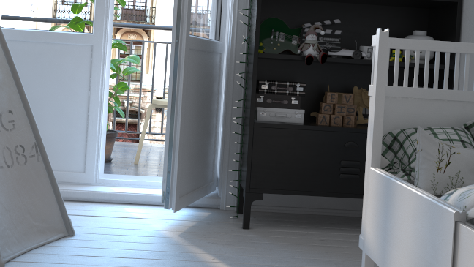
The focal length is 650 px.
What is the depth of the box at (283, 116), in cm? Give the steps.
Edges: (257, 114), (303, 116)
Actual size ~ 21.7 cm
Size in the image = sqrt((303 - 257)**2 + (116 - 114)**2) = 46 px
Distance from the camera = focal length * actual size / size in the image = 650 * 21.7 / 46 = 306.6 cm
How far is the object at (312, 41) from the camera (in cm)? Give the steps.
Edges: (311, 24), (310, 64)
Actual size ~ 17.4 cm
Size in the image = sqrt((311 - 310)**2 + (64 - 24)**2) = 40 px
Distance from the camera = focal length * actual size / size in the image = 650 * 17.4 / 40 = 282.7 cm
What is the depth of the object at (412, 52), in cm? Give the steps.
Edges: (420, 30), (420, 64)
Actual size ~ 15.7 cm
Size in the image = 64 - 30 = 34 px
Distance from the camera = focal length * actual size / size in the image = 650 * 15.7 / 34 = 300.1 cm
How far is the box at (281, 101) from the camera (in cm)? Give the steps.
Edges: (256, 99), (300, 102)
Actual size ~ 20.8 cm
Size in the image = sqrt((300 - 256)**2 + (102 - 99)**2) = 44 px
Distance from the camera = focal length * actual size / size in the image = 650 * 20.8 / 44 = 307.3 cm
